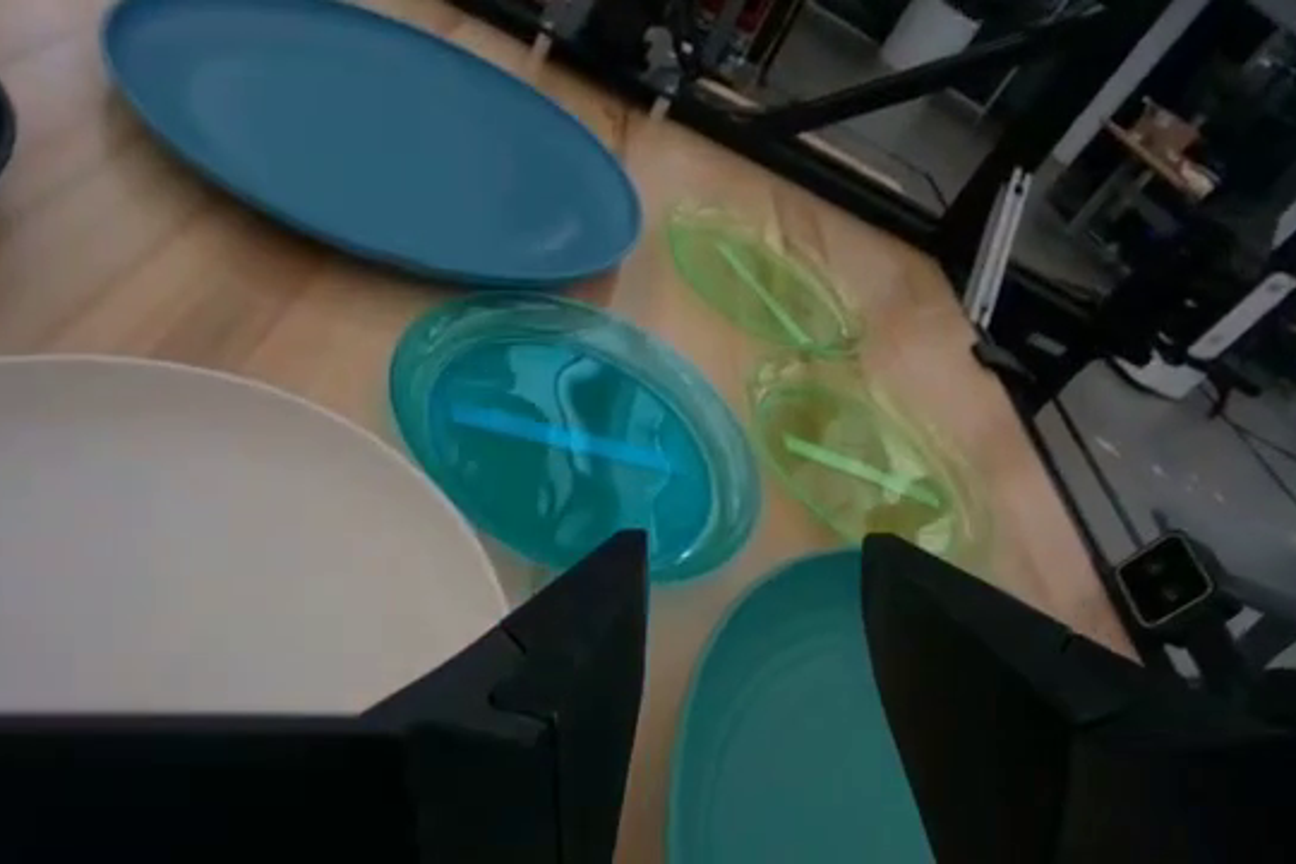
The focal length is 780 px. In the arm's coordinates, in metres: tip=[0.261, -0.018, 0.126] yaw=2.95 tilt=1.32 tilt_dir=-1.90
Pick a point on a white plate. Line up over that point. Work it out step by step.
White plate: at (195, 555)
Where the gripper would land: below the picture
Gap right in the picture ~ -0.097 m
Gap up in the picture ~ 0.071 m
Picture right, in the arm's axes = (cos(yaw), sin(yaw)) = (cos(2.95), sin(2.95)) = (-0.982, 0.190)
Picture up, in the arm's axes = (-sin(yaw), cos(yaw)) = (-0.190, -0.982)
Move = gap right * picture right + gap up * picture up = -0.097 * (-0.982, 0.190) + 0.071 * (-0.190, -0.982) = (0.082, -0.088) m
New position = tip + move = (0.261, -0.018) + (0.082, -0.088) = (0.343, -0.106) m
Length of the move = sqrt(0.082**2 + (-0.088)**2) = 0.120 m
Lined up before moving (within 0.02 m)? 0.120 >= 0.02, so no
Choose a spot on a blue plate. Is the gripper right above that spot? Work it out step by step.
Blue plate: at (344, 118)
Where the gripper would land: below the picture
Gap right in the picture ~ -0.163 m
Gap up in the picture ~ 0.350 m
Picture right, in the arm's axes = (cos(yaw), sin(yaw)) = (cos(2.95), sin(2.95)) = (-0.982, 0.190)
Picture up, in the arm's axes = (-sin(yaw), cos(yaw)) = (-0.190, -0.982)
Move = gap right * picture right + gap up * picture up = -0.163 * (-0.982, 0.190) + 0.350 * (-0.190, -0.982) = (0.094, -0.375) m
New position = tip + move = (0.261, -0.018) + (0.094, -0.375) = (0.355, -0.393) m
Length of the move = sqrt(0.094**2 + (-0.375)**2) = 0.387 m
Lined up (within 0.02 m)? 0.387 >= 0.02, so no
